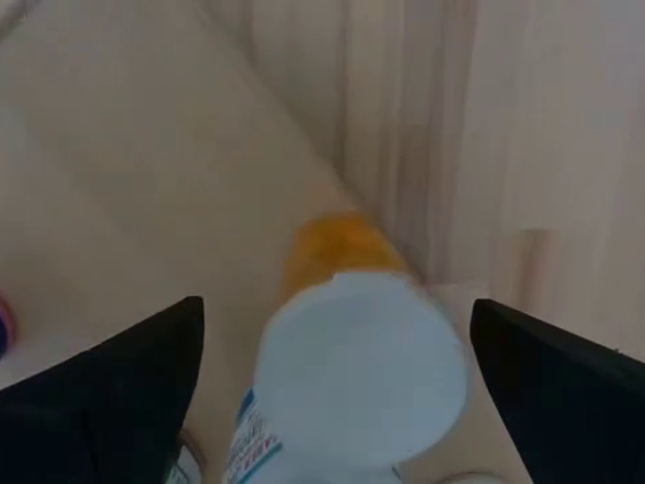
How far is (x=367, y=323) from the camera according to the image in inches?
3.34

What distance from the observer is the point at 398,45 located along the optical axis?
171 millimetres

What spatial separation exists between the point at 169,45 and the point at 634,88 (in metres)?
0.179

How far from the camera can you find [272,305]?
15.8 cm

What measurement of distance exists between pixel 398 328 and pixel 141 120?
10.4cm

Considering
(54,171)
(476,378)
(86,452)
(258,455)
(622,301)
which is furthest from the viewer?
(622,301)

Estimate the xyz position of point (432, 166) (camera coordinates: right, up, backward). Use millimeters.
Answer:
(46, 32, -187)

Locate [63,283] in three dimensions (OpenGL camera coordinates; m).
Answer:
(-0.093, -0.015, -0.153)

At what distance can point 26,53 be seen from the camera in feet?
0.420

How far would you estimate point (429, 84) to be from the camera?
0.578 feet

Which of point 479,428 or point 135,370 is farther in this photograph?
point 479,428

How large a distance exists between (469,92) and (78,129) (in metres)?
0.146

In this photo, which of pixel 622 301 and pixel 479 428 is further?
pixel 622 301

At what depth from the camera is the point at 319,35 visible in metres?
0.169

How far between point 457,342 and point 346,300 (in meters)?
0.024

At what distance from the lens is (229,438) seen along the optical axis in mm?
177

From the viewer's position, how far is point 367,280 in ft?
0.281

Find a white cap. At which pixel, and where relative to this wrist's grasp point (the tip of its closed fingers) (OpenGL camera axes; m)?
[362,370], offset (0.001, -0.006, 0.022)
